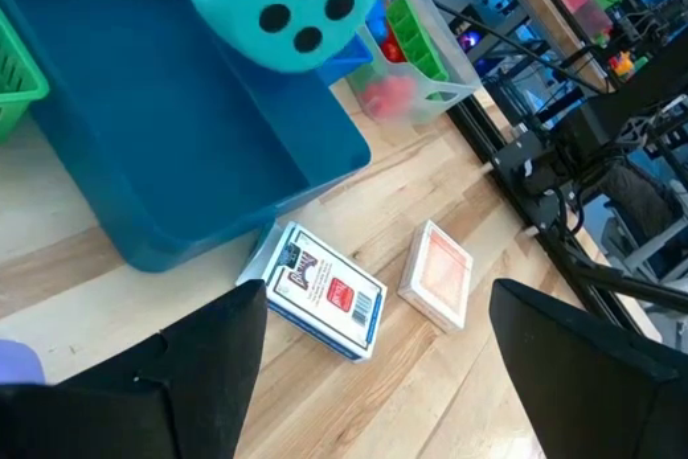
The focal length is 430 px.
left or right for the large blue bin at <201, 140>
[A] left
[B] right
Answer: [A] left
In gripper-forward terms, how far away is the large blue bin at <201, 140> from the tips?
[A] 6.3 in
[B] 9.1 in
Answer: [B] 9.1 in
